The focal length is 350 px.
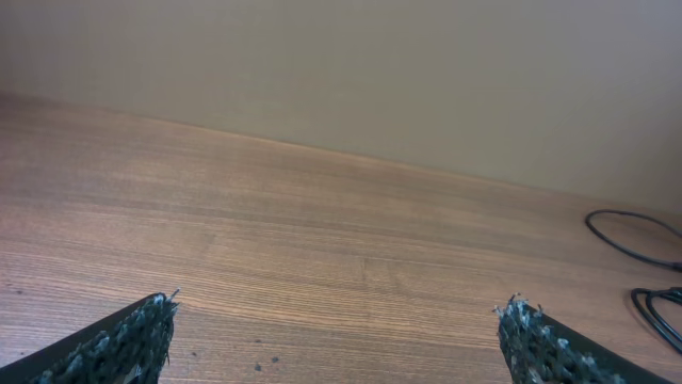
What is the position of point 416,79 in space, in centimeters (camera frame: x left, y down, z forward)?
(-12.3, -18.8, 57.4)

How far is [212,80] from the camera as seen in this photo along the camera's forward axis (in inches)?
22.27

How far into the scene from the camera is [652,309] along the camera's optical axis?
0.402 metres

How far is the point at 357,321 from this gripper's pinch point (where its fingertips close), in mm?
225

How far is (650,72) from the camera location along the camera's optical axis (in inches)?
22.76

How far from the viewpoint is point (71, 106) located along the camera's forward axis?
1.820 feet

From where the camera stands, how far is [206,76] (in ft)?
1.845

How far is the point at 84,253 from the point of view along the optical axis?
1.003ft

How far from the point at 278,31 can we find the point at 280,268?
0.376m

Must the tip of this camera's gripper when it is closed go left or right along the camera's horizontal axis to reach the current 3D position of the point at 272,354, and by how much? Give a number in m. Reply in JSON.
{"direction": "left", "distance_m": 0.052}

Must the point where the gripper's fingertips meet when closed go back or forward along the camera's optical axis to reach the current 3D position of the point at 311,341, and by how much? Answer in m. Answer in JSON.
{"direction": "forward", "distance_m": 0.184}

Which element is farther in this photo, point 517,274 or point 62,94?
point 62,94

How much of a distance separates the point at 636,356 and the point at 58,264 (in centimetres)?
54.5

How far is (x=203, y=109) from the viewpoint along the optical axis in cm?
59.0

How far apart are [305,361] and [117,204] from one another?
26.6 centimetres

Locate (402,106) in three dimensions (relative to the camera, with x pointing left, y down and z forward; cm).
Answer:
(-10.4, -15.0, 59.7)

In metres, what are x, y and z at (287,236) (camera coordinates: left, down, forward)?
(0.061, 0.048, 0.386)

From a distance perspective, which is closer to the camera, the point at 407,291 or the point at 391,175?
the point at 407,291

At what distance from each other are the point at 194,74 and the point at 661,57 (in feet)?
2.516

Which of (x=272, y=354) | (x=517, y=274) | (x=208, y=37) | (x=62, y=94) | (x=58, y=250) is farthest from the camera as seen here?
(x=62, y=94)

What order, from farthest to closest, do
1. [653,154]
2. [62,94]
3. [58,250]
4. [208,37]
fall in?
[653,154] → [62,94] → [208,37] → [58,250]

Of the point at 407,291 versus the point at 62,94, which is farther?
the point at 62,94

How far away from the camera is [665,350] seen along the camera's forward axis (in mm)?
356

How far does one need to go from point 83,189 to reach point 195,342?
245mm

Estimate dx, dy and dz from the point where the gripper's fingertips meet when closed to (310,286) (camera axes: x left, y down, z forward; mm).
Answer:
(29, 55, 234)

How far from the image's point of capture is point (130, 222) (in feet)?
1.151

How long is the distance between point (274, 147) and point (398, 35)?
265mm
